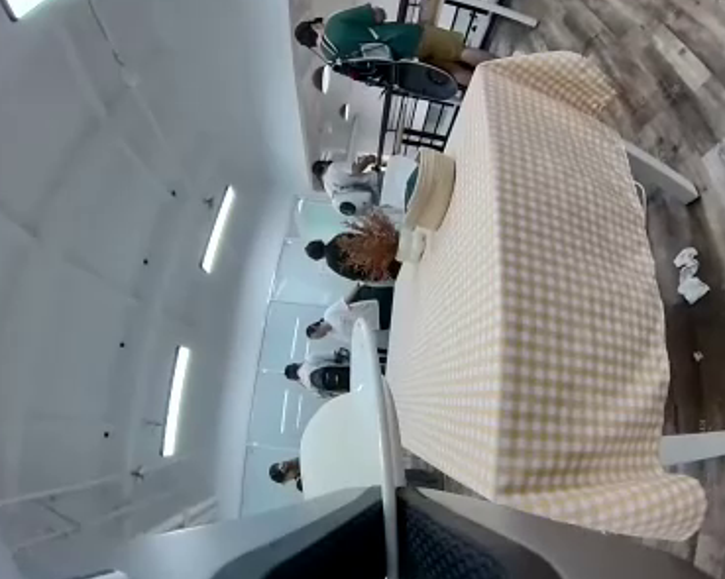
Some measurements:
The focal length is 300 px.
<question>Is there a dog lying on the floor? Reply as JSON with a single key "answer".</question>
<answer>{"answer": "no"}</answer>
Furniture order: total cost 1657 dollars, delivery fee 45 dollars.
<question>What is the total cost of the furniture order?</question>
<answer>The total cost is 1657 dollars.</answer>
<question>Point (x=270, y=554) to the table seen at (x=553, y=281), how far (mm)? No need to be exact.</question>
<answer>The distance is about 427mm.</answer>
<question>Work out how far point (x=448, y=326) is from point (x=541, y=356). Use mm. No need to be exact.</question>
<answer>230mm</answer>
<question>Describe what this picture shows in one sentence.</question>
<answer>A sideways view of a bright indoor space shows a table with a checked cloth, a white chair beside it, and several people in the background.</answer>
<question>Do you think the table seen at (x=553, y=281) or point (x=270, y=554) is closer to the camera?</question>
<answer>Point (x=270, y=554).</answer>
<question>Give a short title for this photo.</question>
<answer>Checked tablecloth in a busy room</answer>
